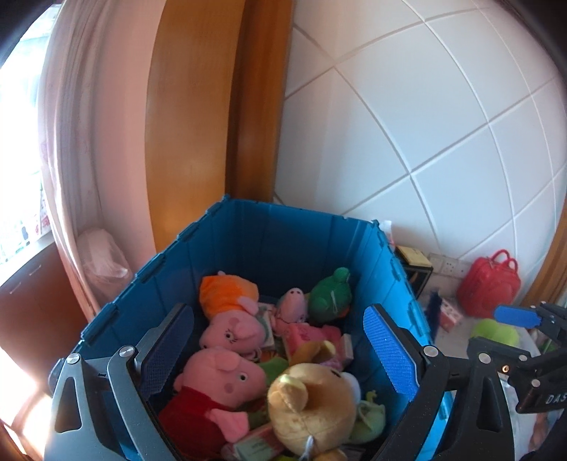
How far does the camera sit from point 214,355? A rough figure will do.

Roughly 26 cm.

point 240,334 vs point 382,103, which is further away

Point 382,103.

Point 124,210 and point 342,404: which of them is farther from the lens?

Point 124,210.

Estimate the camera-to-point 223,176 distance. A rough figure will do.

Roughly 56 cm.

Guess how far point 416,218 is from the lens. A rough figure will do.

Roughly 65 cm.

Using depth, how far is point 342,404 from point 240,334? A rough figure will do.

Roughly 21 cm.

